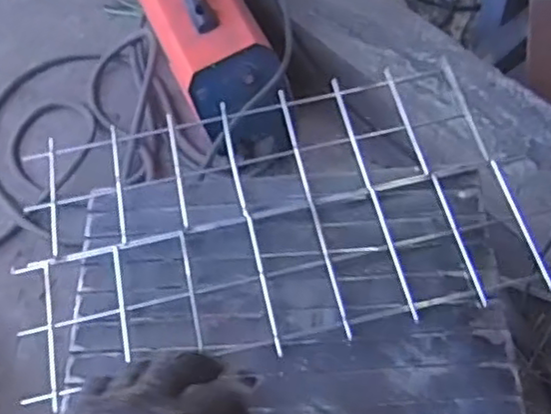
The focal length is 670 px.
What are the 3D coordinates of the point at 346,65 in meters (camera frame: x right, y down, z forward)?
(0.113, -0.222, 1.048)

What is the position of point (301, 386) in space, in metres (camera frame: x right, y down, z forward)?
(0.020, 0.135, 0.502)

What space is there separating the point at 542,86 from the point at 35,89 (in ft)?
2.983

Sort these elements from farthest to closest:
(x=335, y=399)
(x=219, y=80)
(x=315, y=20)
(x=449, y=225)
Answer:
(x=315, y=20) → (x=219, y=80) → (x=449, y=225) → (x=335, y=399)

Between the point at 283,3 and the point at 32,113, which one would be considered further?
the point at 32,113

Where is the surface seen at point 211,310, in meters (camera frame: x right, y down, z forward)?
(-0.052, 0.084, 0.541)

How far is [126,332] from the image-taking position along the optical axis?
52.7 cm

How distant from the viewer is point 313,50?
3.543 feet

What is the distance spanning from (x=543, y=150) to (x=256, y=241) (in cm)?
53.1

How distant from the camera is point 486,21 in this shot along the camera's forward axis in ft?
4.129

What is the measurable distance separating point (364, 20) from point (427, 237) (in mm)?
594

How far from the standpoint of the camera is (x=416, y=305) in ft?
1.699

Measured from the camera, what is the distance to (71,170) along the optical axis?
3.462 feet

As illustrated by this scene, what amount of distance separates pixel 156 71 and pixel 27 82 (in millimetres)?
269

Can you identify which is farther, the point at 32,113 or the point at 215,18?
the point at 32,113

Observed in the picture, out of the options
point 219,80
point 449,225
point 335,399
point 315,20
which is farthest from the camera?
point 315,20

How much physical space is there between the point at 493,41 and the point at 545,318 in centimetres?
59.1

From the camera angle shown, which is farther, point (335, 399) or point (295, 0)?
point (295, 0)

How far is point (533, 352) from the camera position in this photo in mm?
851

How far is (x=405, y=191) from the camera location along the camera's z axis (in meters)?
0.575

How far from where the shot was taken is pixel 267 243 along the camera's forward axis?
56.1 cm

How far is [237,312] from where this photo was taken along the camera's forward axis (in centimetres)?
53.8

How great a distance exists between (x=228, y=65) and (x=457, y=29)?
0.787 metres
